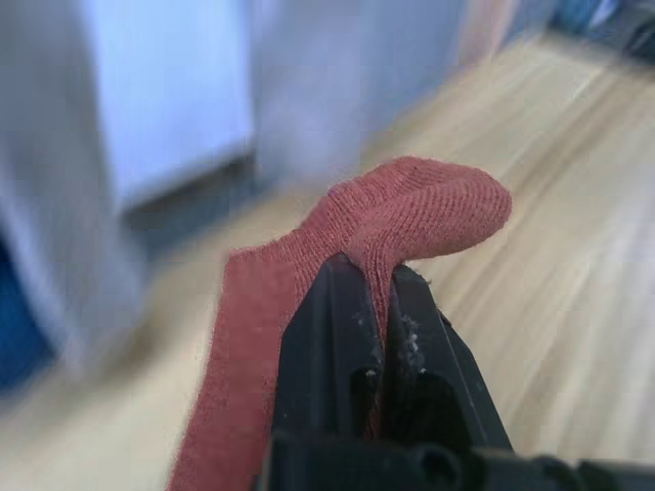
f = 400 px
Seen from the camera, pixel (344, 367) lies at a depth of 6.1 centimetres.
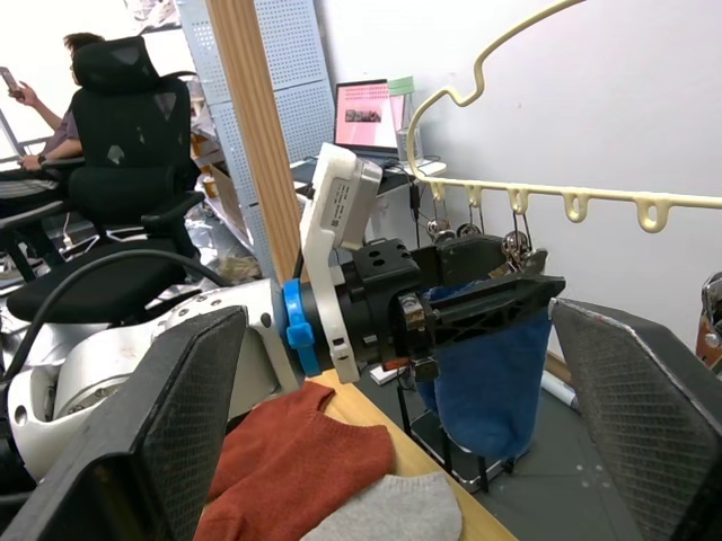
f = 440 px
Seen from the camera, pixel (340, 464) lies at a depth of 37.8 centimetres.
